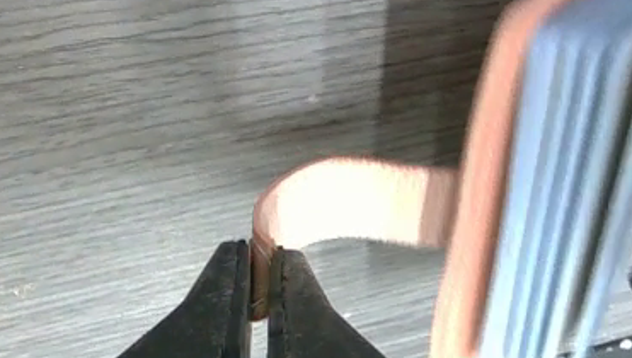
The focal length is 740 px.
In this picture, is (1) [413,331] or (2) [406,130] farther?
(1) [413,331]

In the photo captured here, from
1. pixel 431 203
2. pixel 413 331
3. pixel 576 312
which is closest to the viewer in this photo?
pixel 576 312

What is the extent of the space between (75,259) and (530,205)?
4.08 inches

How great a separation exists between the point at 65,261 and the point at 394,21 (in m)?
0.09

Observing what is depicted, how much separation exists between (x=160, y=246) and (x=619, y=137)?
105mm

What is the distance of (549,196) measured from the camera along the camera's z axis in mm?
152

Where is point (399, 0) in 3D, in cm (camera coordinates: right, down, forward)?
(1.8, -3.8, 15.9)

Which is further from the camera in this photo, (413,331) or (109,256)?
(413,331)

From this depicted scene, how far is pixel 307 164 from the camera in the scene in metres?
0.18

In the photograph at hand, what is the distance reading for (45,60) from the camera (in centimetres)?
14.1

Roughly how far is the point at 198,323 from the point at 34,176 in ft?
0.25

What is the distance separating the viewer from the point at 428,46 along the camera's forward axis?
16.9cm

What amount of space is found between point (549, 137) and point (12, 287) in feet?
0.41

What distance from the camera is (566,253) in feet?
0.52

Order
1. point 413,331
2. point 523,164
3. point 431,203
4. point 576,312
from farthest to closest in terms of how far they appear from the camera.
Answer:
point 413,331 → point 431,203 → point 576,312 → point 523,164

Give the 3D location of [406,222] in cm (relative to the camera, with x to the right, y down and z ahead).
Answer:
(2.3, 1.1, 19.2)

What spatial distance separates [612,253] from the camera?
162mm

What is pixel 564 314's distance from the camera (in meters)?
0.17

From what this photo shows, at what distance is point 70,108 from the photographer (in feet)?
0.49

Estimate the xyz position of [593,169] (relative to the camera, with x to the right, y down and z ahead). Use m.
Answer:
(0.054, -0.002, 0.147)

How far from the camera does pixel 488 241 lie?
0.16 metres

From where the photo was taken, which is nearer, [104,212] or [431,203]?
[104,212]

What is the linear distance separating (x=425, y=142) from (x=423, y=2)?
0.126ft
